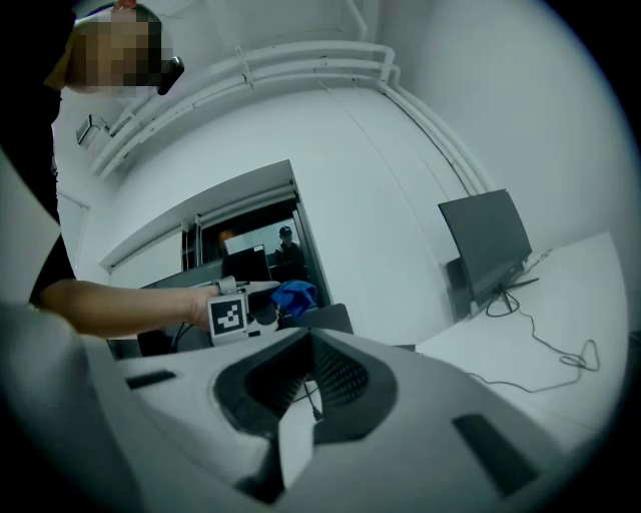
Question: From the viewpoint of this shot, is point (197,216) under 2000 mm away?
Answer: Yes

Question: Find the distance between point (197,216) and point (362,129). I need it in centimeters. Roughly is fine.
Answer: 126

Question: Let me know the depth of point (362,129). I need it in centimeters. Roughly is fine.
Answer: 81

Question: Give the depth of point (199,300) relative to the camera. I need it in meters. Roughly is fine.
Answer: 0.19

